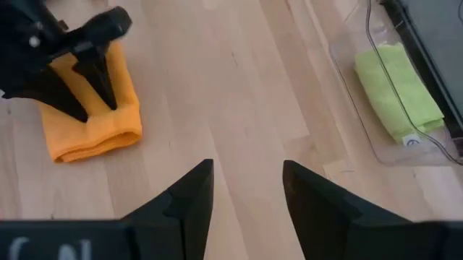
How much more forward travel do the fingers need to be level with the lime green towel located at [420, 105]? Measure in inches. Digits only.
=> 8.7
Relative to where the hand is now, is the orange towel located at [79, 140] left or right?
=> left
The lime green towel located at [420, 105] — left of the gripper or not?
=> nope
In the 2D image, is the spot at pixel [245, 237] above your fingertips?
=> nope
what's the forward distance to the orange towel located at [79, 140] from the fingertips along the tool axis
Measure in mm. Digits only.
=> 154
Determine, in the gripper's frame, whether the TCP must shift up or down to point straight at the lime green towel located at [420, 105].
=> down
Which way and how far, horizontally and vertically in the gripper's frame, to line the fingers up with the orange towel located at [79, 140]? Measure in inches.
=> left: 7.4 and down: 2.0
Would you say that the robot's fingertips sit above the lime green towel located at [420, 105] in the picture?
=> nope
